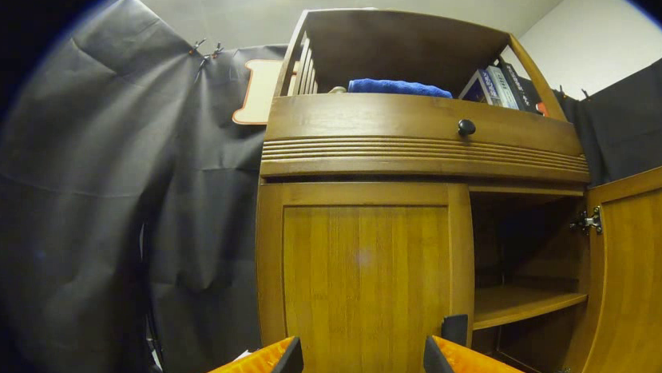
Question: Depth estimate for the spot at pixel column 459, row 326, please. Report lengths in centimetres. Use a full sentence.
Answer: The scene depth at the spot at pixel column 459, row 326 is 21.3 centimetres.

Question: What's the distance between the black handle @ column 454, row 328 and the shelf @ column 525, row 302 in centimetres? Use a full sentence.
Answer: The straight-line distance between the black handle @ column 454, row 328 and the shelf @ column 525, row 302 is 21.7 centimetres.

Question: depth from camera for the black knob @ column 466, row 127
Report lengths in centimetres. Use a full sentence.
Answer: The camera sees the black knob @ column 466, row 127 at a depth of 29.9 centimetres.

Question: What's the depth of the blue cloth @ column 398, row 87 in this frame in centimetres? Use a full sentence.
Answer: The depth of the blue cloth @ column 398, row 87 is 37.1 centimetres.

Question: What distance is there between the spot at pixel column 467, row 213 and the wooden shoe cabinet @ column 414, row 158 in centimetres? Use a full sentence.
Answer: Taking depth into account, the spot at pixel column 467, row 213 and the wooden shoe cabinet @ column 414, row 158 are 10.3 centimetres apart.

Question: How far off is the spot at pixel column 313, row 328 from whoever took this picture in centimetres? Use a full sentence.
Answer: The spot at pixel column 313, row 328 sits 25.3 centimetres from the camera.

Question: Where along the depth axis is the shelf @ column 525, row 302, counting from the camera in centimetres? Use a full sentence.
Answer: Looking through the camera, the shelf @ column 525, row 302 is about 29.6 centimetres away.

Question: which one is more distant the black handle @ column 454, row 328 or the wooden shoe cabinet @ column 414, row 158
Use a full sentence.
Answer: Looking at the black handle @ column 454, row 328 and the wooden shoe cabinet @ column 414, row 158, the one further back is the wooden shoe cabinet.

